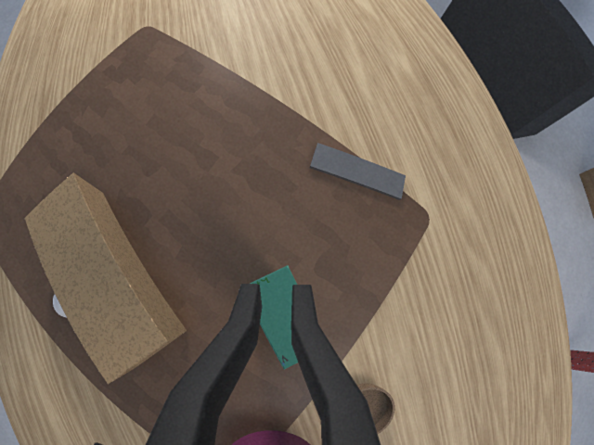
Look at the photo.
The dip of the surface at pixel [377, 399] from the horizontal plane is 0°.
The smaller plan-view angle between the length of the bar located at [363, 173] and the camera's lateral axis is 17°.
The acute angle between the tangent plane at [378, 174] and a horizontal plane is 0°.
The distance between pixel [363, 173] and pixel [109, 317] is 27 cm.
